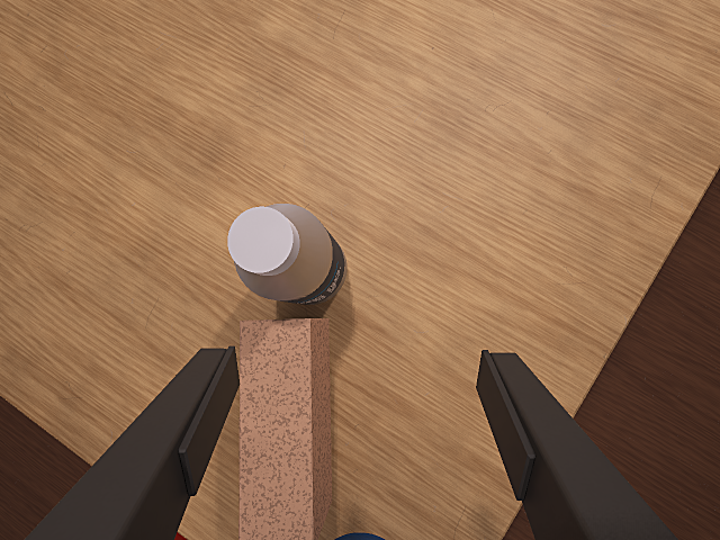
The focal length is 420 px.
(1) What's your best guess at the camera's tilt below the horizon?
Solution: 82°.
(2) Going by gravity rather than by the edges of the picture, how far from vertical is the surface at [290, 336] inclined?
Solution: 90°.
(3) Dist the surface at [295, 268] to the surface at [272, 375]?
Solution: 0.06 m.
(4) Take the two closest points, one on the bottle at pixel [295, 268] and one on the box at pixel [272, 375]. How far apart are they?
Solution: 0.01 m.
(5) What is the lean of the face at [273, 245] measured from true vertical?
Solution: 90°.
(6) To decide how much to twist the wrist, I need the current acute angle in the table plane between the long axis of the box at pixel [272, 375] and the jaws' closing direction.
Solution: 88°.
